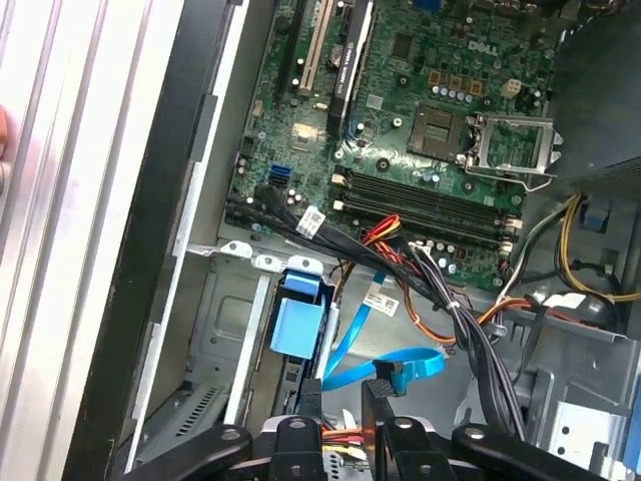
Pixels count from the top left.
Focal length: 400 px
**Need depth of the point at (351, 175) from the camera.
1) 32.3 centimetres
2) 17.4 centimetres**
1

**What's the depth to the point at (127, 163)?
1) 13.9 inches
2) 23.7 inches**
1

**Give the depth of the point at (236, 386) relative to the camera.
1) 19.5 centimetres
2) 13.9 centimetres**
1

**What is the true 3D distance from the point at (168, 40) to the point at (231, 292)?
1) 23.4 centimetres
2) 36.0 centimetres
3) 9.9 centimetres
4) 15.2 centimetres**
1

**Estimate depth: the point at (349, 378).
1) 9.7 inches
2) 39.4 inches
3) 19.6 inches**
1

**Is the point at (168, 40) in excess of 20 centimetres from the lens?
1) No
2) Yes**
2

